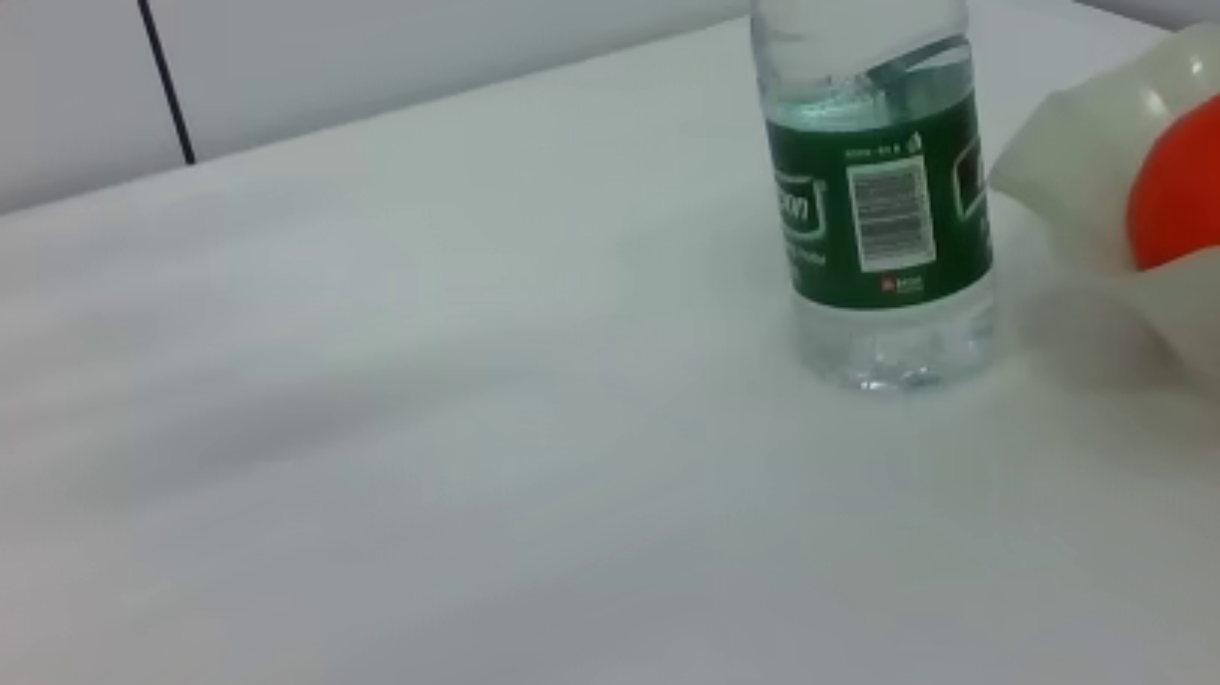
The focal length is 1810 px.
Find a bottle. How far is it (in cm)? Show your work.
Location: (871, 88)
Endpoints: (758, 81), (969, 55)
Apparent size = √((969 - 758)² + (81 - 55)²) = 213 px
Actual size ≈ 5.8 cm
Distance from the camera = focal length × actual size / apparent size = 1810 × 5.8 / 213 = 49.3 cm
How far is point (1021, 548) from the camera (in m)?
0.438
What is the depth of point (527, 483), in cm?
50.8
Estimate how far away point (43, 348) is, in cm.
66.0
